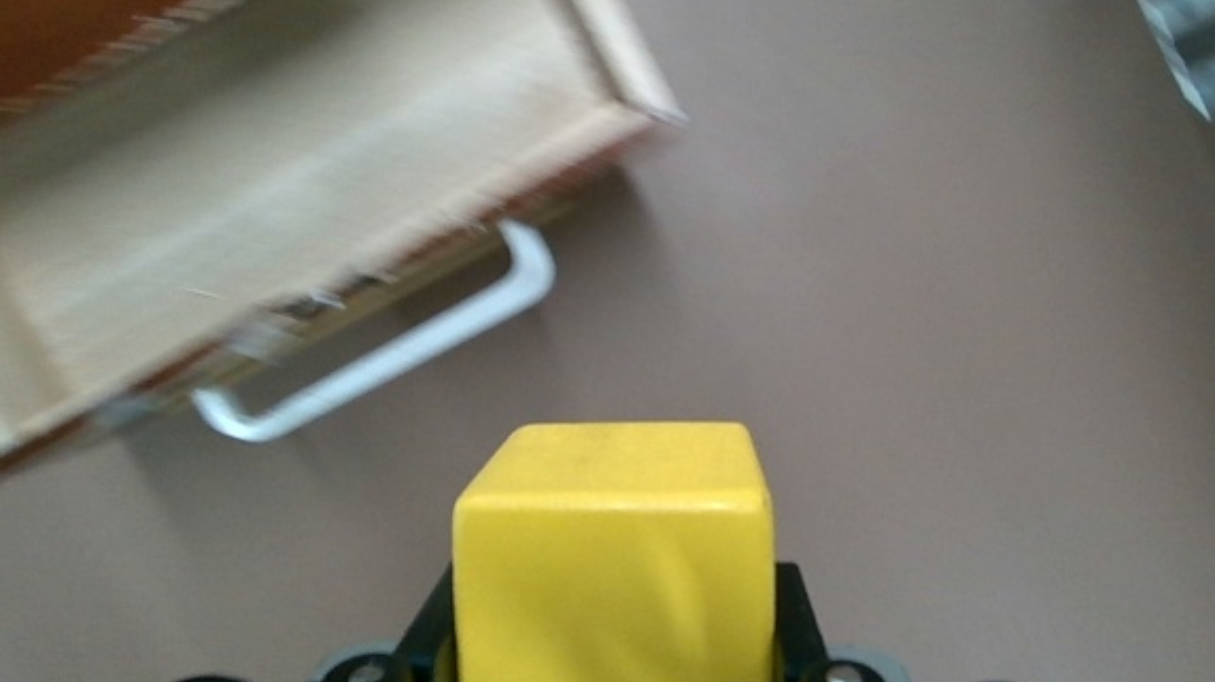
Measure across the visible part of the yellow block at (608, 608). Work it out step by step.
Physical size ~ 4.8 cm
Endpoints: (456, 611), (772, 605)
Size in the image = sqrt((772 - 456)**2 + (611 - 605)**2) = 316 px
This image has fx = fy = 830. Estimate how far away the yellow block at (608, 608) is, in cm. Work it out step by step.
Depth = focal length * physical size / size in the image = 830 * 4.8 / 316 = 12.6 cm
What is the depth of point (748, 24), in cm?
52.3
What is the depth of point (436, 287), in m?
0.52
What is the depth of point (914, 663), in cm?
53.9
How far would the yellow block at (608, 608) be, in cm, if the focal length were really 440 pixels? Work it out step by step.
Depth = focal length * physical size / size in the image = 440 * 4.8 / 316 = 6.7 cm
